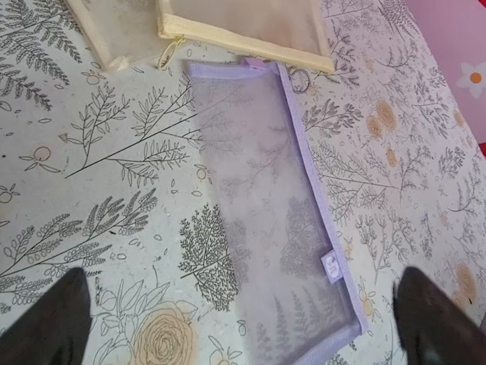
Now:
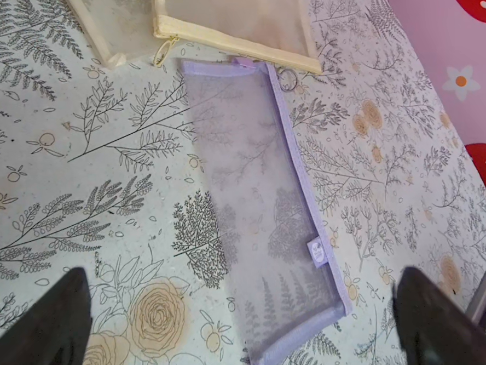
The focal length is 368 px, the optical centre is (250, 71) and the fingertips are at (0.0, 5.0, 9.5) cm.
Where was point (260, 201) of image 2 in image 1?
[272, 213]
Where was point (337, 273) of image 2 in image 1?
[353, 287]
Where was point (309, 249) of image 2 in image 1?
[323, 263]
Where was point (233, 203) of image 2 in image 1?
[244, 216]
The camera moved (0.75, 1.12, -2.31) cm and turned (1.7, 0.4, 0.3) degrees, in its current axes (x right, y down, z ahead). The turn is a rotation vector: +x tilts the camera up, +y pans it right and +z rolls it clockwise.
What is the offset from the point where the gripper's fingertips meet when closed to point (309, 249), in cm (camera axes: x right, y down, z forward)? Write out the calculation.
Same point in image 1: (323, 263)
Lens distortion: small
Without the rotation = (323, 263) rotated by (-1.7, -0.4, -0.3) degrees = (323, 276)
Parallax in y = 276 - 249 = 27 px
Pixels from centre = 276 - 71 = 205 px
Depth = (focal length × move down - pixels from centre × move ahead) / parallax = (368 × 1.12 - 205 × (-2.31)) / 27 = (412.16 - (-473.55)) / 27 = 885.71 / 27 = 32.8 cm
Right of the camera ≈ 5.3 cm
Down from the camera ≈ 14.8 cm
From the fingertips = (right, down, depth) - fingertips = (5.3, 14.8, 32.8) - (0.0, 5.0, 9.5) = (5.3, 9.8, 23.3) cm
Between the fingers? no
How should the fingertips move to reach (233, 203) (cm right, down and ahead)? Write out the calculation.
Same point in image 1: (244, 216)
Lens distortion: small
Without the rotation = (244, 216) rotated by (-1.7, -0.4, -0.3) degrees = (242, 229)
Parallax in y = 229 - 203 = 26 px
Pixels from centre = 229 - 71 = 158 px
Depth = (focal length × move down - pixels from centre × move ahead) / parallax = (368 × 1.12 - 158 × (-2.31)) / 26 = (412.16 - (-364.98)) / 26 = 777.14 / 26 = 29.9 cm
Right of the camera ≈ -1.3 cm
Down from the camera ≈ 10.0 cm
From the fingertips = (right, down, depth) - fingertips = (-1.3, 10.0, 29.9) - (0.0, 5.0, 9.5) = (-1.3, 5.0, 20.4) cm
Between the fingers? no
